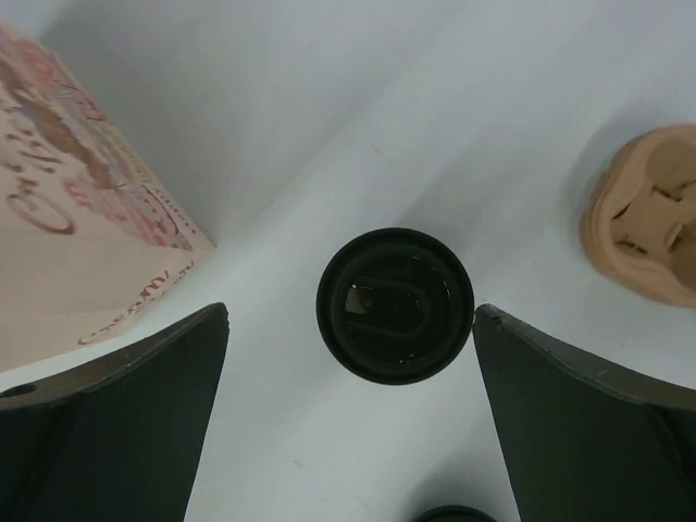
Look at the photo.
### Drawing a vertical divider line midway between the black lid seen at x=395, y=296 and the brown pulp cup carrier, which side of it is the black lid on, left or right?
left

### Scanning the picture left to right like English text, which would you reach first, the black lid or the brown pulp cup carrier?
the black lid

